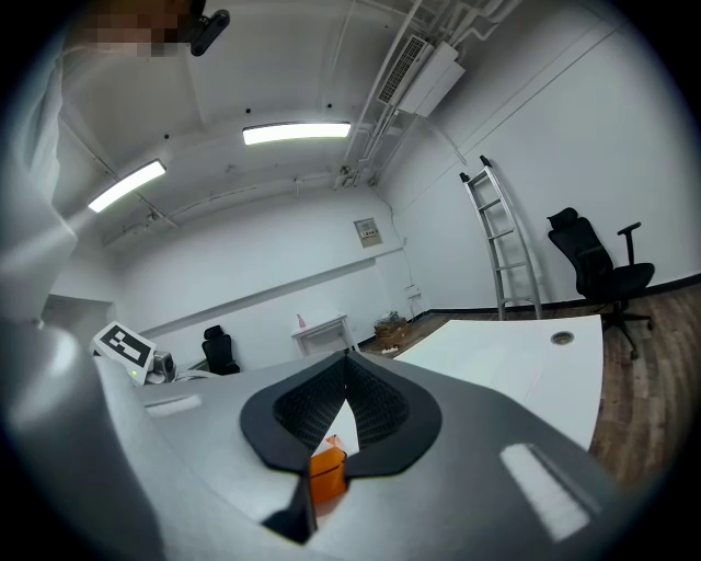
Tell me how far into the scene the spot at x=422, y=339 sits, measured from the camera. About 201.6 cm.
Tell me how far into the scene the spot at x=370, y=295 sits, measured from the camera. About 267.0 cm.
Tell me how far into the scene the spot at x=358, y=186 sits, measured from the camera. About 292.7 cm.
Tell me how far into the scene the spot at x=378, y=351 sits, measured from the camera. About 215.5 cm.
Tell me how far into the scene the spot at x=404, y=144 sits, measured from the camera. About 210.3 cm.
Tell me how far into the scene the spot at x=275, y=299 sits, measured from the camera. About 223.4 cm.
